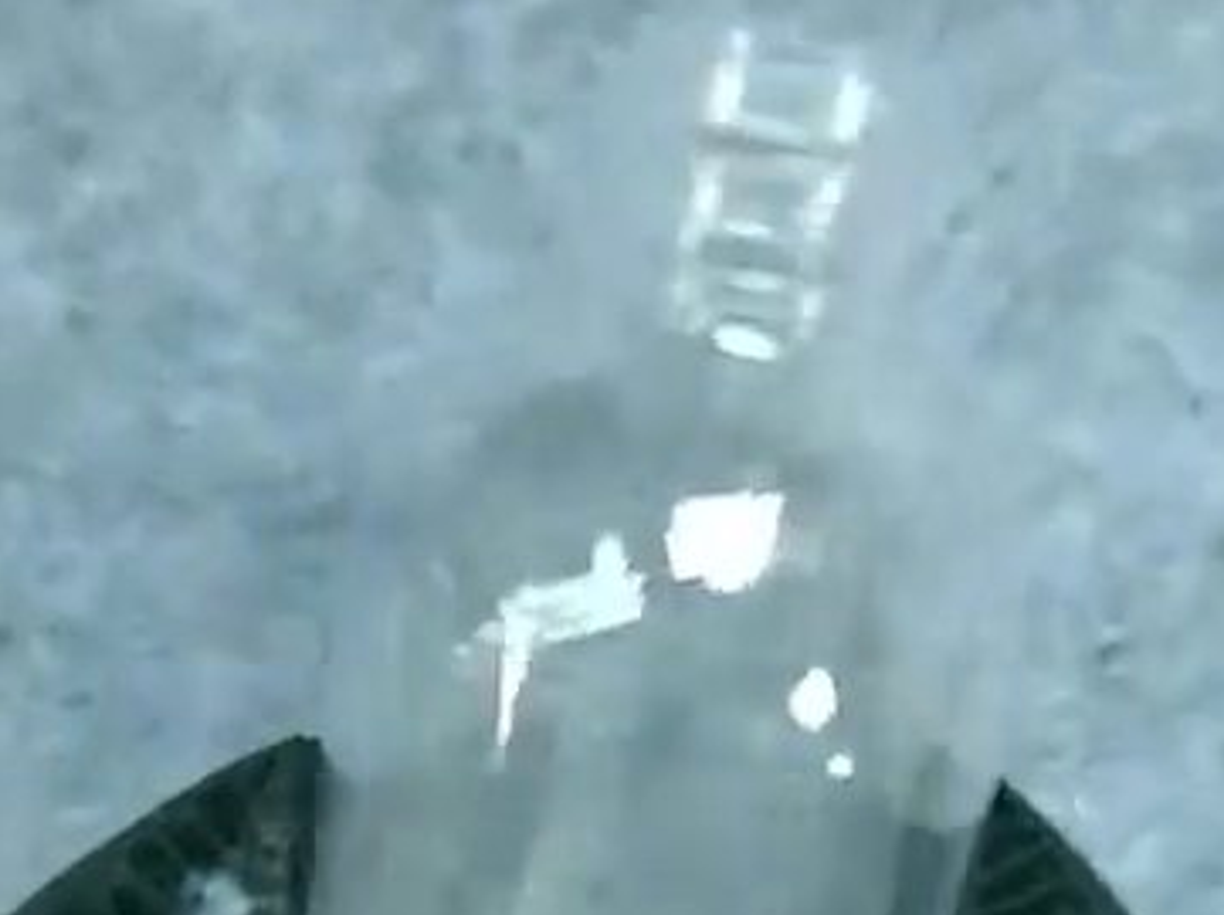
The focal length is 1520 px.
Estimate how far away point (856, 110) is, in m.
0.098
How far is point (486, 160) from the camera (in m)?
0.101
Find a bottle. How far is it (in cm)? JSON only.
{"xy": [645, 848], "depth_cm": 12.4}
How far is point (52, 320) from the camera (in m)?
0.106
